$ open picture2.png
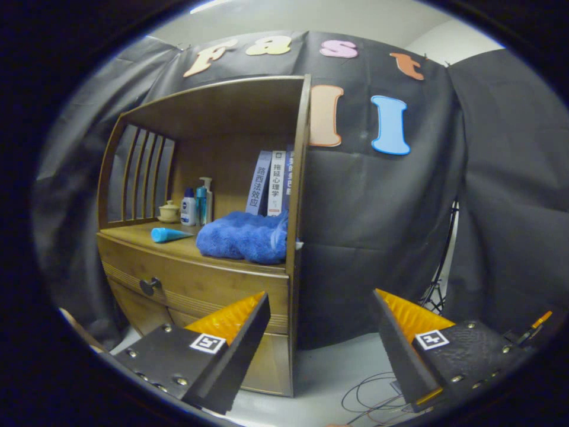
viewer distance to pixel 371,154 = 63.6 cm.
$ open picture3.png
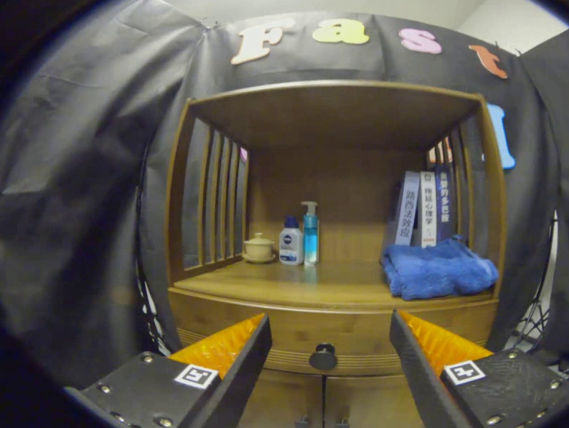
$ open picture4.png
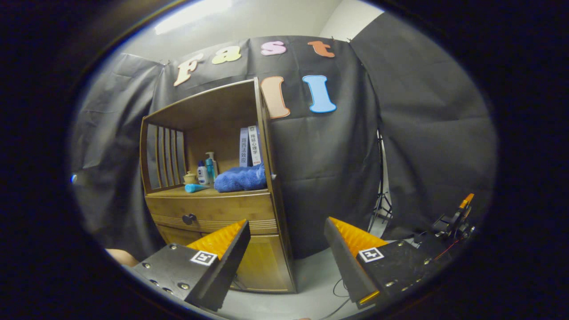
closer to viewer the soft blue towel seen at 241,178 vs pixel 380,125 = The soft blue towel seen at 241,178.
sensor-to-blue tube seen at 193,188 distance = 42.7 cm.
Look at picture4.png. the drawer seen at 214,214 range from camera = 37.1 cm.
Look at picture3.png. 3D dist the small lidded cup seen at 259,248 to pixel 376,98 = 48.6 cm.
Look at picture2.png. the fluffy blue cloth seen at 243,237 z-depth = 29.7 cm.
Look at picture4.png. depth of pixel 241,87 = 40.6 cm.
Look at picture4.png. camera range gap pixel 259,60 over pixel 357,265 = 66.5 cm.
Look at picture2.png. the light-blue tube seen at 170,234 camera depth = 38.9 cm.
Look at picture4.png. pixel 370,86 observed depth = 75.8 cm.
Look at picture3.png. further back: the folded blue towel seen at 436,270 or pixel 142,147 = Pixel 142,147.
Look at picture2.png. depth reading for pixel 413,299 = 70.7 cm.
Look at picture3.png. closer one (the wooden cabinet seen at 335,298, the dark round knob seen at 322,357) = The dark round knob.
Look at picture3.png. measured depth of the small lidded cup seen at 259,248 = 61.3 cm.
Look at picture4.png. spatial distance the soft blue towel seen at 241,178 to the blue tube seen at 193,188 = 21.3 cm.
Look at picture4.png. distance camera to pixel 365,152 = 79.1 cm.
